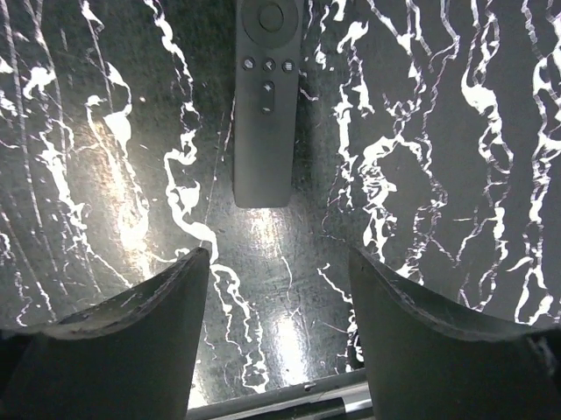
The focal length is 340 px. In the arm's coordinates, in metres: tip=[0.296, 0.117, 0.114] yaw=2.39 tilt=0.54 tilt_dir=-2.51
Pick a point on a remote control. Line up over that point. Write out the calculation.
Remote control: at (267, 24)
Spot straight below the gripper: (265, 194)
Offset right in the image ≈ 0.004 m
Offset up in the image ≈ 0.107 m
Image right, in the arm's axes = (cos(yaw), sin(yaw)) = (cos(2.39), sin(2.39)) = (-0.731, 0.683)
Image up, in the arm's axes = (-sin(yaw), cos(yaw)) = (-0.683, -0.731)
Move = offset right · image right + offset up · image up = 0.004 · (-0.731, 0.683) + 0.107 · (-0.683, -0.731) = (-0.076, -0.075) m
Target = tip + move = (0.296, 0.117) + (-0.076, -0.075) = (0.220, 0.042) m
Distance to move = √((-0.076)² + (-0.075)²) = 0.107 m
Lined up to begin with (within 0.02 m)? 0.107 ≥ 0.02, so no
